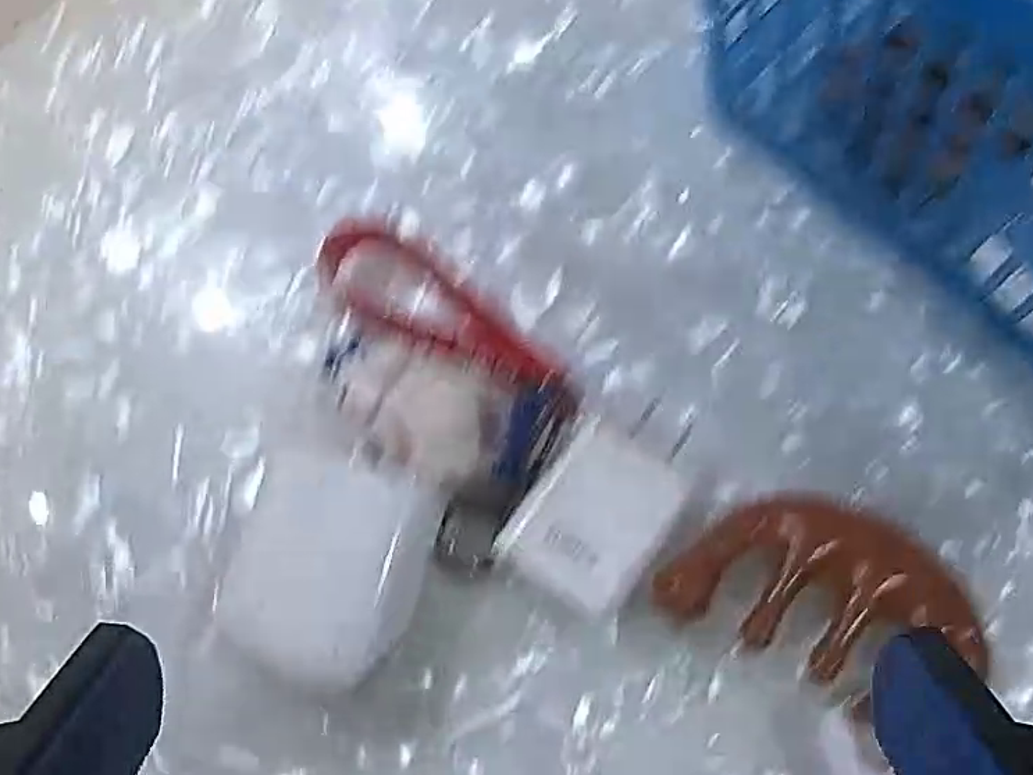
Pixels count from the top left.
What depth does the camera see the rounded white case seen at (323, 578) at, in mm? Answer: 217 millimeters or so.
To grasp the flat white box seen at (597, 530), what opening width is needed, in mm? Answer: That'd be about 37 millimeters.
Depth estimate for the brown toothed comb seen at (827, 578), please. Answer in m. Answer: Somewhere near 0.222 meters.
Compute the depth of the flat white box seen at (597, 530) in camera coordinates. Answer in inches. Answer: That's 8.8 inches.
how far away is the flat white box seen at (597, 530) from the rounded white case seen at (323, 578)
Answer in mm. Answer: They're about 73 millimeters apart.
